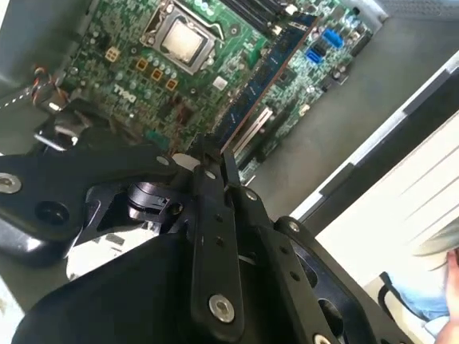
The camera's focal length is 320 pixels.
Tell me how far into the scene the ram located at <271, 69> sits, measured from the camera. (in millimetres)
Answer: approximately 143 mm
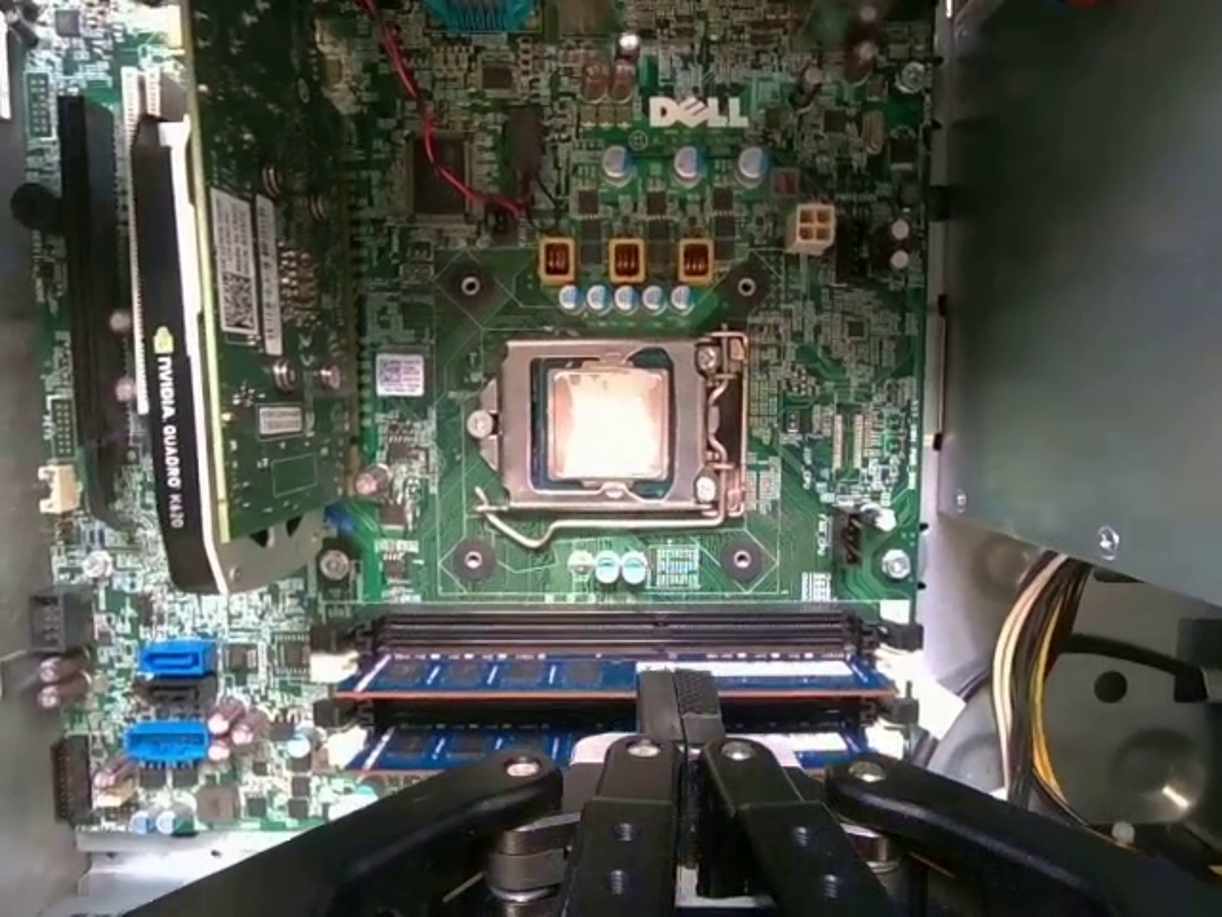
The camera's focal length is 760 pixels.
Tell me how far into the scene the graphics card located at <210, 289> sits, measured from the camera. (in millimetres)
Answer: approximately 134 mm
